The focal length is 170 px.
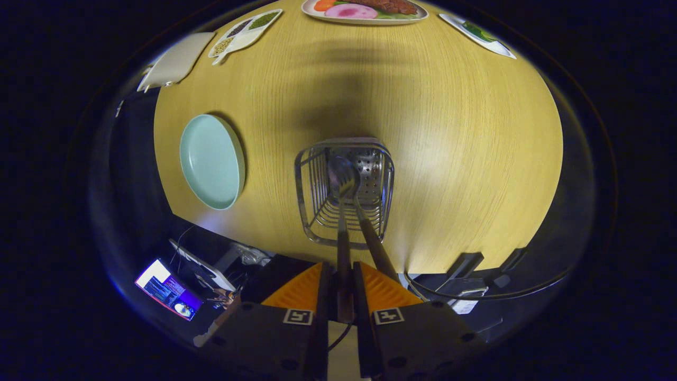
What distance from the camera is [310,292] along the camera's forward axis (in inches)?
3.53

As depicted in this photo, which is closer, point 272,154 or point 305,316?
point 305,316

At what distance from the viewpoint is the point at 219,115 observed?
219 millimetres

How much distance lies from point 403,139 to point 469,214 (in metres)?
0.171

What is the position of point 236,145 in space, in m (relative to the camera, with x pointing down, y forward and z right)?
(-0.094, 0.225, -0.167)

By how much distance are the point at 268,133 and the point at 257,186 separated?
110mm

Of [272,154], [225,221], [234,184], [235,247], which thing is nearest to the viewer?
[272,154]

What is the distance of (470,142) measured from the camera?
0.564 feet

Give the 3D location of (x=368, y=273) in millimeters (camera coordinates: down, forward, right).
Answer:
(63, 112, 18)

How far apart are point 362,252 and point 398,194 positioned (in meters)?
0.151

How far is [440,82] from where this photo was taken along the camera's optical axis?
14.2cm

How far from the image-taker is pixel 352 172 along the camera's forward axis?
8.57 inches

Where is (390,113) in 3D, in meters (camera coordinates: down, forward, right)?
(-0.117, 0.182, 0.057)

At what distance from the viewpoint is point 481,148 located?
17.0 cm

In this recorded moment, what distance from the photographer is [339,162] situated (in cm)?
21.5

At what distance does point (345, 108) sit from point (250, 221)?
1.002ft

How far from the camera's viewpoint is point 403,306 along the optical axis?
0.232 ft

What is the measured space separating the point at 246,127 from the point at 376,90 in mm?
203

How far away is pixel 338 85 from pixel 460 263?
0.392 meters

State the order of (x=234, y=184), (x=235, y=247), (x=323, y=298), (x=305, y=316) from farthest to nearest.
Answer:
(x=235, y=247) > (x=234, y=184) > (x=323, y=298) > (x=305, y=316)

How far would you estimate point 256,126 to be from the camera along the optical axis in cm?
22.3

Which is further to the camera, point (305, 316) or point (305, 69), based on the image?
point (305, 69)
